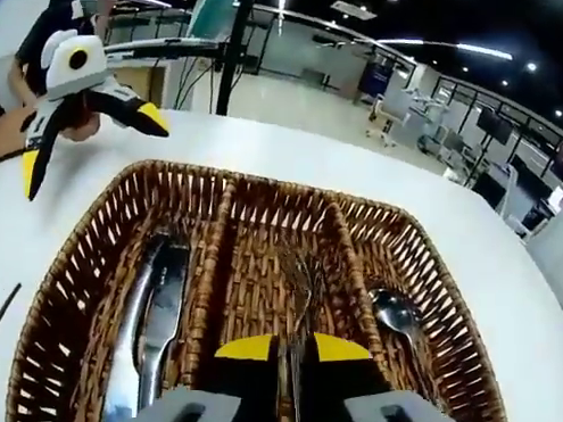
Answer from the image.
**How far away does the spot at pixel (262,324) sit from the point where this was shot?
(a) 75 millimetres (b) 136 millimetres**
(b) 136 millimetres

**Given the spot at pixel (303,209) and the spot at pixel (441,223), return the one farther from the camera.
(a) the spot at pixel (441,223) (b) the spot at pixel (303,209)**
(a) the spot at pixel (441,223)

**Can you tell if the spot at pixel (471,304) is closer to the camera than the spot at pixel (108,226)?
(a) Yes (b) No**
(b) No

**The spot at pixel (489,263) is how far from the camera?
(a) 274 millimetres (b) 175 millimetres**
(a) 274 millimetres

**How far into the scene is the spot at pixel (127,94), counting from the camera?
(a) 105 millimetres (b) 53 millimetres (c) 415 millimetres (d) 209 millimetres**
(d) 209 millimetres

